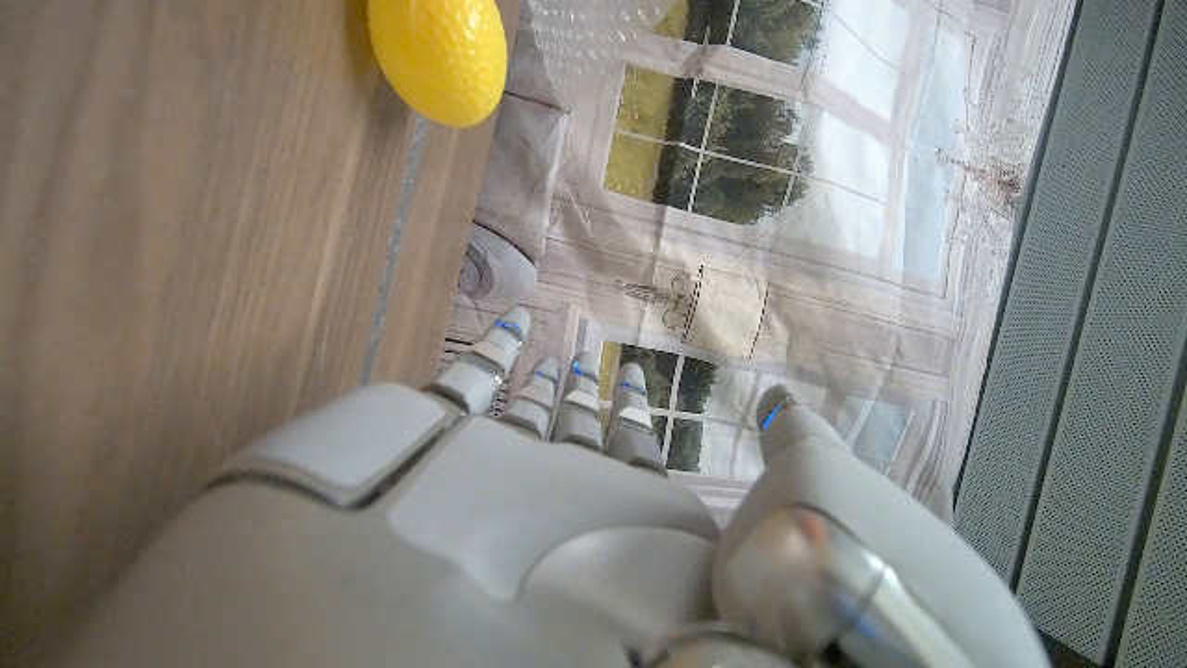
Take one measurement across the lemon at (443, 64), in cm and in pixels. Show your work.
True size ≈ 5.4 cm
Endpoints: (379, 64), (505, 64)
Size in the image = 505 - 379 = 126 px
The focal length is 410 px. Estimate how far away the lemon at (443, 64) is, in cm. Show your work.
Depth = focal length * true size / size in the image = 410 * 5.4 / 126 = 17.6 cm
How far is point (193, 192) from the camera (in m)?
0.114
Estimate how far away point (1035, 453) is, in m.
1.085
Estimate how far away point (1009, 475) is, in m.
1.123
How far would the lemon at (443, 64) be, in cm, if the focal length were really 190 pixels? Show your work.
Depth = focal length * true size / size in the image = 190 * 5.4 / 126 = 8.1 cm
